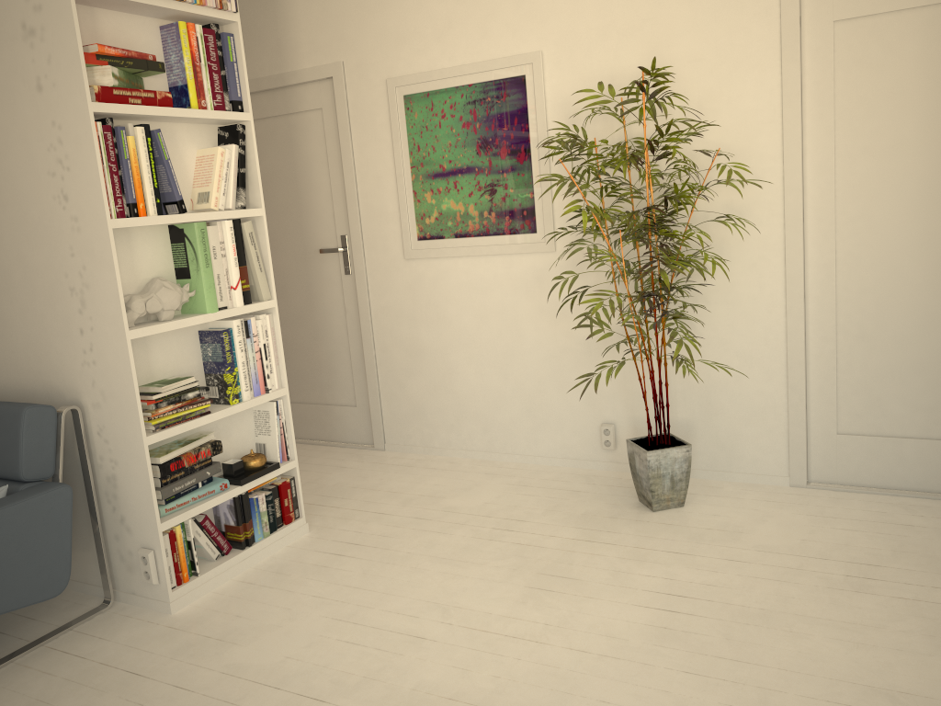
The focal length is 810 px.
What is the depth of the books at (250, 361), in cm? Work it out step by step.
Endpoints: (243, 319), (256, 396)
Physical span ≈ 30.7 cm
Span in pixels = √((256 - 243)² + (396 - 319)²) = 78 px
Depth = focal length · physical span / span in pixels = 810 · 30.7 / 78 = 318.8 cm
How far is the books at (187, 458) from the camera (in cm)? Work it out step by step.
Endpoints: (152, 473), (222, 444)
Physical span ≈ 26.9 cm
Span in pixels = √((222 - 152)² + (473 - 444)²) = 76 px
Depth = focal length · physical span / span in pixels = 810 · 26.9 / 76 = 286.7 cm
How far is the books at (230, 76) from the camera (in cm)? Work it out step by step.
Endpoints: (226, 32), (237, 111)
Physical span ≈ 30.3 cm
Span in pixels = √((237 - 226)² + (111 - 32)²) = 80 px
Depth = focal length · physical span / span in pixels = 810 · 30.3 / 80 = 306.8 cm
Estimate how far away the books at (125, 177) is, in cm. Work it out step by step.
Endpoints: (118, 126), (132, 217)
Physical span ≈ 30.2 cm
Span in pixels = √((132 - 118)² + (217 - 126)²) = 92 px
Depth = focal length · physical span / span in pixels = 810 · 30.2 / 92 = 265.9 cm
